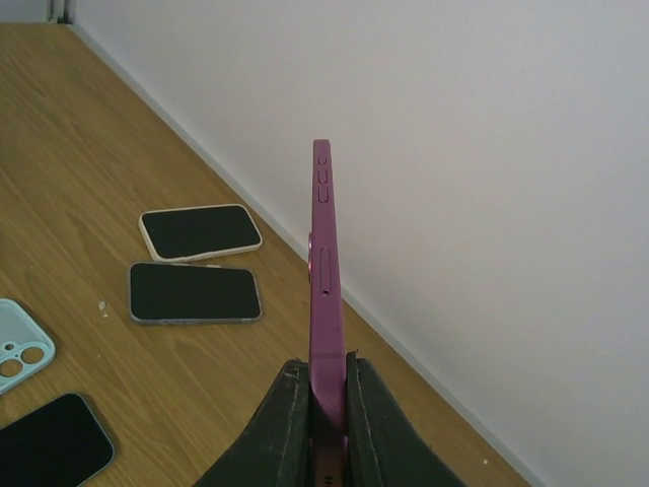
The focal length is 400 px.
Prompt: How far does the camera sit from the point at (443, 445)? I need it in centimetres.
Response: Close to 51 cm.

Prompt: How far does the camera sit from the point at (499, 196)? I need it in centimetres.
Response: Close to 44 cm.

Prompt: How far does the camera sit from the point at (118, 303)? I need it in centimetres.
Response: Close to 41 cm.

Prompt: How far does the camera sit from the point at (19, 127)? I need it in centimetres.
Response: Close to 48 cm.

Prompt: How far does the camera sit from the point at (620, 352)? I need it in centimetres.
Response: Close to 44 cm.

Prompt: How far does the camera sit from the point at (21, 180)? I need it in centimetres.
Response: Close to 44 cm.

